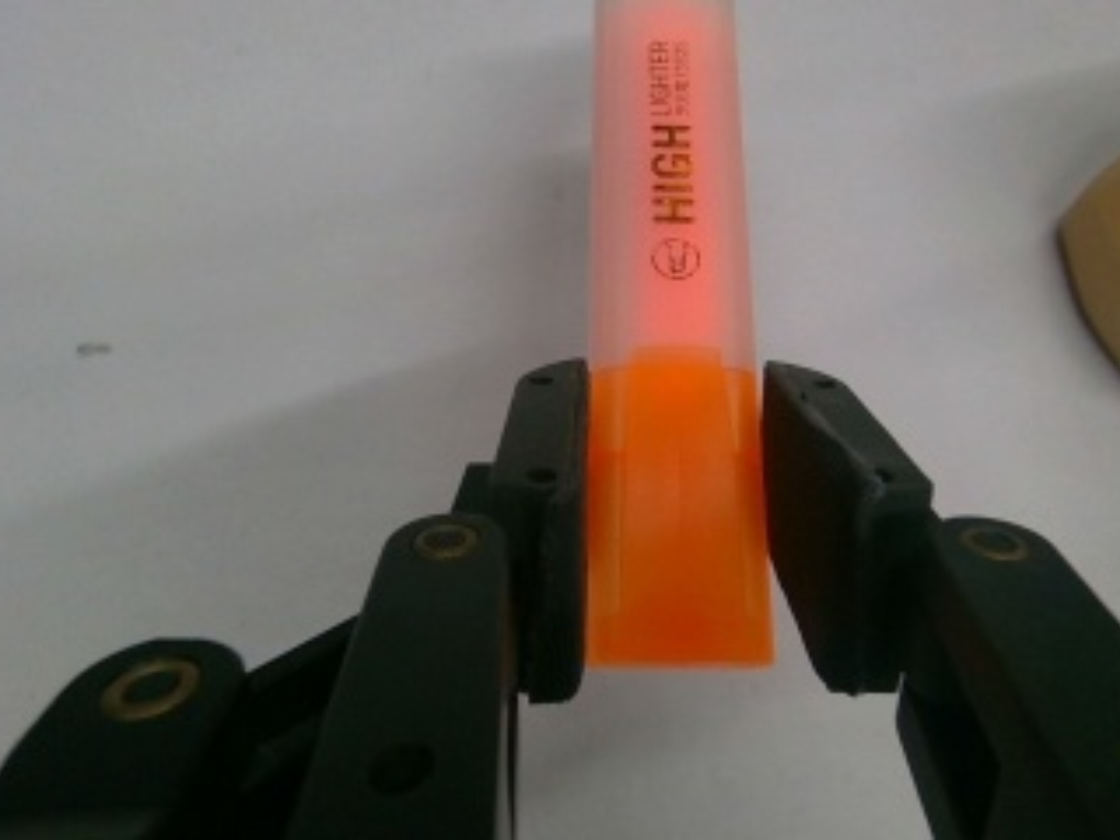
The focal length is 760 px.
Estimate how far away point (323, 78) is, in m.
0.155
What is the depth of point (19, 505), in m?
0.124
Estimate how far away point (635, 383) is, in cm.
9.7
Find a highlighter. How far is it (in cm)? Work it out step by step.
Pixel: (677, 316)
Endpoints: (593, 334), (750, 334)
Span in the image = 750 - 593 = 157 px
Actual span ≈ 2.1 cm
Depth = focal length * actual span / span in the image = 760 * 2.1 / 157 = 10.2 cm
